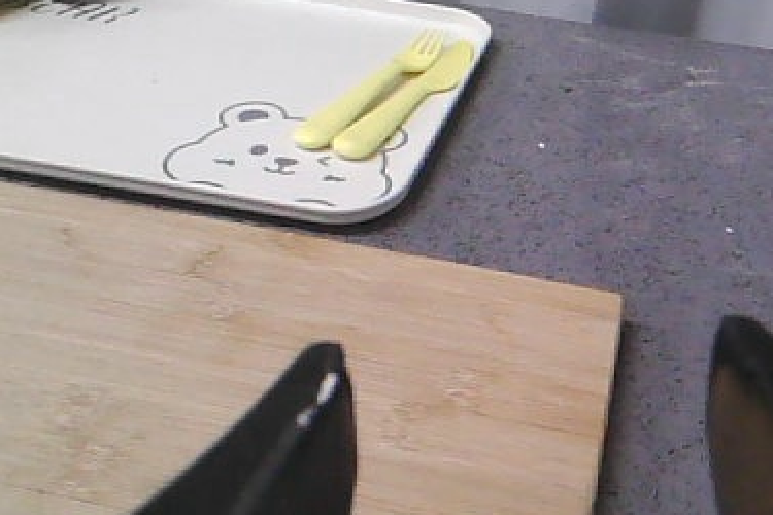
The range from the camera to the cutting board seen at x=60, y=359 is 14.4 inches.
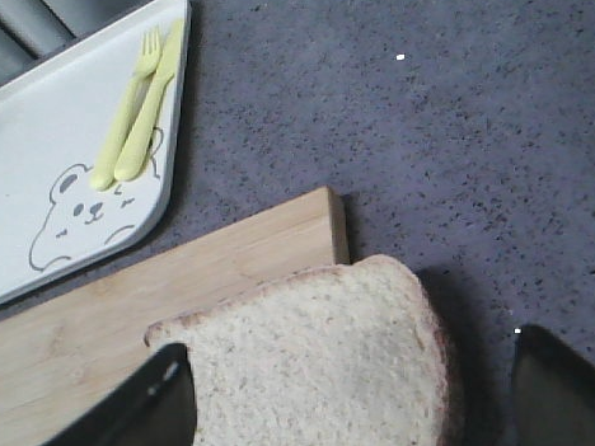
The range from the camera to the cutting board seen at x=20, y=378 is 13.6 inches.
